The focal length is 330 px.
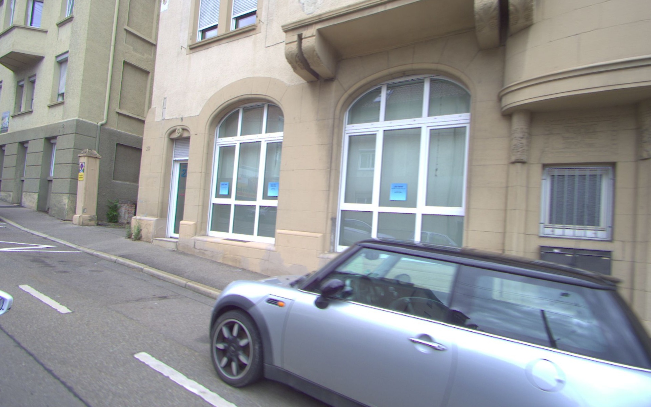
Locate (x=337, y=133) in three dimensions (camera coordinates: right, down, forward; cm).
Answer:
(21, -148, 648)

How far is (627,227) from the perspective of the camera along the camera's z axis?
13.8 feet

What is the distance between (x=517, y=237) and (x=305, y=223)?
3687 millimetres

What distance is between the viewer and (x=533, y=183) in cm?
473

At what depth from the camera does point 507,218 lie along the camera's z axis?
15.9ft

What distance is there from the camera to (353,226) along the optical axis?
672cm

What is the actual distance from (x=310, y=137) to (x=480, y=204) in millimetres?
3436

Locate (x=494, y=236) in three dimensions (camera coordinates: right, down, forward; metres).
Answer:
(2.48, 0.34, 4.95)

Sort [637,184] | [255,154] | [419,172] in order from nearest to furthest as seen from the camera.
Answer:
[637,184] < [419,172] < [255,154]

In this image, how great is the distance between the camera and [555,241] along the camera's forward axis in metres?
4.56

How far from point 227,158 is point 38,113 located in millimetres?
11154

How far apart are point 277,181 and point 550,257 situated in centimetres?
542

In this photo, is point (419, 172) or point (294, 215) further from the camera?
point (294, 215)

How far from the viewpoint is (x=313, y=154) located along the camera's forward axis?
263 inches

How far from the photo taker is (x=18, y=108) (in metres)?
15.7

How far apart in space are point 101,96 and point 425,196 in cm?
1299

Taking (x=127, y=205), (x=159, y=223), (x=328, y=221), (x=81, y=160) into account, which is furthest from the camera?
(x=127, y=205)

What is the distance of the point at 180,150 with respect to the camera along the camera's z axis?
30.6ft

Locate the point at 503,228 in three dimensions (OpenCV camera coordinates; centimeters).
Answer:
(257, 22, 488)

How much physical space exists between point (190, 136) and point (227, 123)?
107 cm

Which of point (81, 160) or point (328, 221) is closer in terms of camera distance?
point (328, 221)

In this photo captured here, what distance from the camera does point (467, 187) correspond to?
206 inches

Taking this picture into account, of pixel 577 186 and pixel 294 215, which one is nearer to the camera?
pixel 577 186
